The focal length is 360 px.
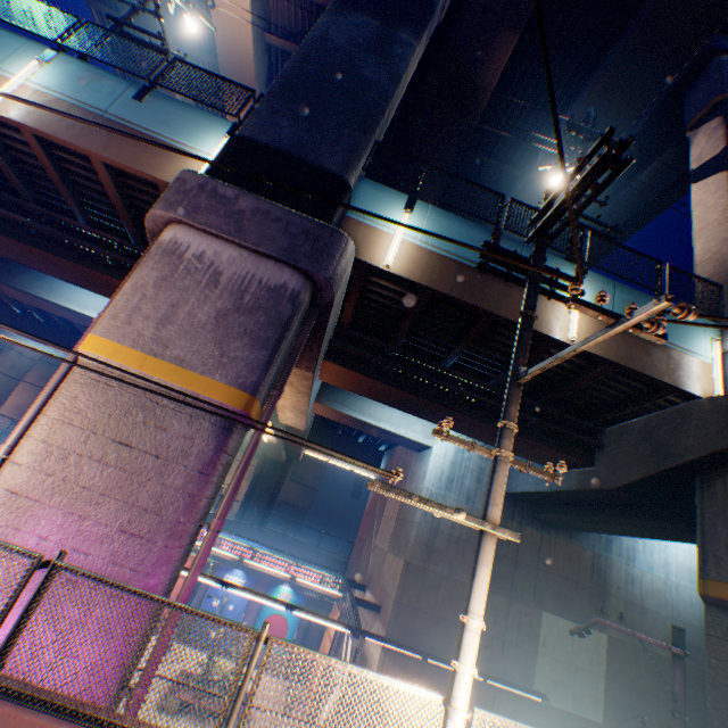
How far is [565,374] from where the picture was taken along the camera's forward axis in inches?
427

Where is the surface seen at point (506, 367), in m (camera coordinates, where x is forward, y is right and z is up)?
(11.31, 4.44, -0.12)

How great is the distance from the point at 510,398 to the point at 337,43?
11629 millimetres

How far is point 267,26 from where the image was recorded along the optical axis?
19047mm

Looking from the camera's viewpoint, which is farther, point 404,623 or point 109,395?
point 404,623

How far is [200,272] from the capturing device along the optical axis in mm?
7281

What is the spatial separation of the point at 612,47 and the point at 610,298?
1441 cm

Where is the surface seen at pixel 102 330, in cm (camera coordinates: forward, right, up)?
(659, -473, 61)

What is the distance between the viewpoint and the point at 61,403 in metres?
6.10

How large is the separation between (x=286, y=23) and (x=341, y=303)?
17935mm

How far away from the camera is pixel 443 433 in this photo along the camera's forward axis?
481 centimetres

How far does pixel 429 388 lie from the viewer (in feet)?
39.0

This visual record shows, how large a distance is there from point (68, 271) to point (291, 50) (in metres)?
16.6

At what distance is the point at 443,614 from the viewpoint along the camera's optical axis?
47.6 ft

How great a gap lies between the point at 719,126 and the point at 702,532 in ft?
46.6

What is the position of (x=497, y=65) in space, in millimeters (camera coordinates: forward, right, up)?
(16969, 6231, 13920)

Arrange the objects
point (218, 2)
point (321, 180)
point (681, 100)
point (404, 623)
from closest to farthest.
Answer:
point (321, 180) → point (404, 623) → point (681, 100) → point (218, 2)

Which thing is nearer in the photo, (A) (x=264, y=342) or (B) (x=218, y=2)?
(A) (x=264, y=342)

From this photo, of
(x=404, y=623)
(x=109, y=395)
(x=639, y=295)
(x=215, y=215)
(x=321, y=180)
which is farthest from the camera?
(x=404, y=623)

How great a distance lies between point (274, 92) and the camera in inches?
373

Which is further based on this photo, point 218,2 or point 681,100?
point 218,2

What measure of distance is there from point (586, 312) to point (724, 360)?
964cm

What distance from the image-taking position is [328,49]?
10438 millimetres
